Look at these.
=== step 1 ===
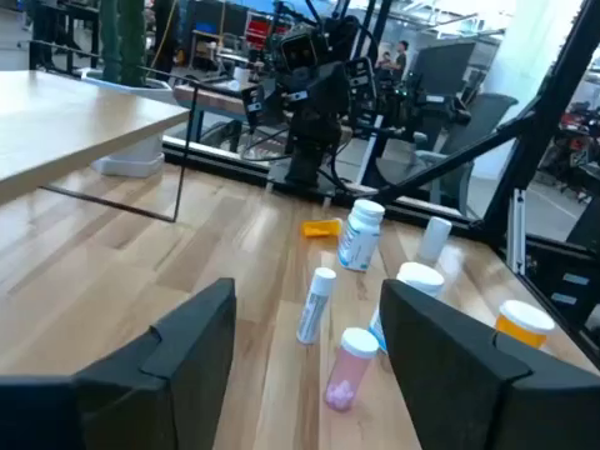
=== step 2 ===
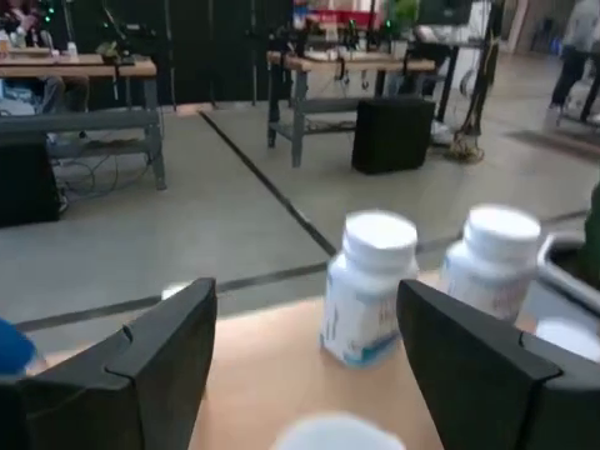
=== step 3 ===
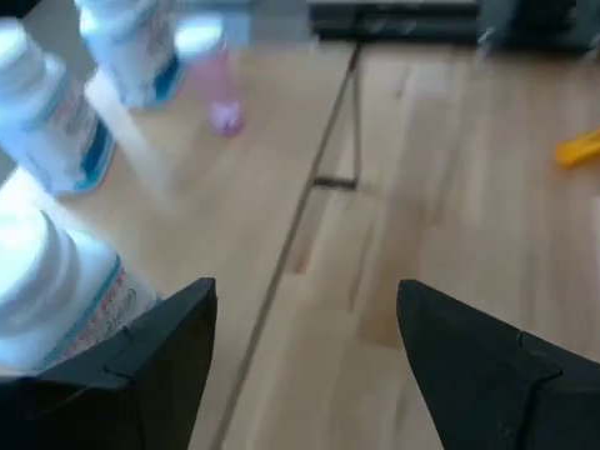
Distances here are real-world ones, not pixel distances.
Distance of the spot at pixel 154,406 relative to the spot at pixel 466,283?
0.313 meters

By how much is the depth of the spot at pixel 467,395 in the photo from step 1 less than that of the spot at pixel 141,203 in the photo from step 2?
2.514 meters

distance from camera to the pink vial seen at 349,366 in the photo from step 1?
0.293 meters

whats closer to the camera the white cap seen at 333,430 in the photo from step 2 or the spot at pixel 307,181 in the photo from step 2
The white cap seen at 333,430 in the photo from step 2

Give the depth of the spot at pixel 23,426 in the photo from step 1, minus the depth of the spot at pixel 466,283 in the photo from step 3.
-0.300 meters

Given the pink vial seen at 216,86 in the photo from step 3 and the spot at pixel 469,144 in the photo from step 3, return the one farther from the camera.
The spot at pixel 469,144 in the photo from step 3

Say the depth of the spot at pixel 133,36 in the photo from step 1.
0.582 meters

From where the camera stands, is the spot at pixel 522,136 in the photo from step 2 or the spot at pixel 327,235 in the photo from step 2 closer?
The spot at pixel 327,235 in the photo from step 2

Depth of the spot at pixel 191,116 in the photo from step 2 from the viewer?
4.441 meters

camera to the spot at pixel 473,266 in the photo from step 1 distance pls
0.648 meters

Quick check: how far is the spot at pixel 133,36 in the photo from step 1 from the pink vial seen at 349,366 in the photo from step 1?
0.553 meters

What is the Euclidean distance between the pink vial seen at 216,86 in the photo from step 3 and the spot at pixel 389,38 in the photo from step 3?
0.371 meters

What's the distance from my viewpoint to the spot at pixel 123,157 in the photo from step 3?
0.252 meters

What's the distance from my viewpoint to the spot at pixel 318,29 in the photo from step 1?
0.620 meters

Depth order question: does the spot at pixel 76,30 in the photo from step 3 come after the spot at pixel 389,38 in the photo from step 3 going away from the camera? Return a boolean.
True

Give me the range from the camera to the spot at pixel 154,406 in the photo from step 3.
0.063 meters

